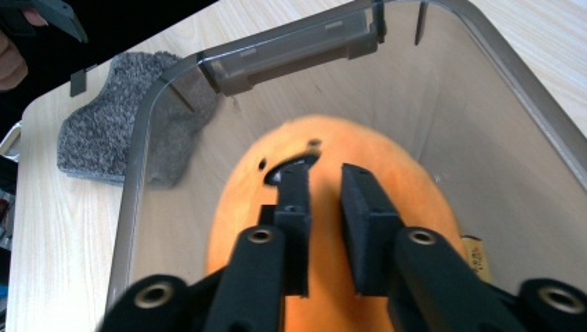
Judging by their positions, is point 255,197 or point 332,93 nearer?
point 255,197

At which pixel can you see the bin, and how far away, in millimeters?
(526, 90), 107 millimeters

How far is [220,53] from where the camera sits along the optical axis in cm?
15.8

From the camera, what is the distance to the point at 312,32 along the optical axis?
6.10 inches

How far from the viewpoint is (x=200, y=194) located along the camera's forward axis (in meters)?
0.27

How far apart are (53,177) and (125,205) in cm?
28.6

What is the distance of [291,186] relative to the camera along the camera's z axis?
0.09 metres

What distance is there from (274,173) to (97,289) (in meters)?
0.23

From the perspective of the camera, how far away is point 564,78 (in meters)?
0.24

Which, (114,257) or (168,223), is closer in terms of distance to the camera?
(114,257)

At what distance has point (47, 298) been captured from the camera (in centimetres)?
26.3

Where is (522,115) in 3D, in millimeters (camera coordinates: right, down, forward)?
(81, -18, 106)

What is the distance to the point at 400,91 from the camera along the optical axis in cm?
18.4

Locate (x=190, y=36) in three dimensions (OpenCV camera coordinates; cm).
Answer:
(-13.4, -16.8, 39.0)

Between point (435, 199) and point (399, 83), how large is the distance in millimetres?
90

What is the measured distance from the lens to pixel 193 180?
0.28 metres

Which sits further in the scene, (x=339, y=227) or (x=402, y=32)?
(x=402, y=32)

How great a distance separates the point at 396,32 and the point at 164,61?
10.00 inches
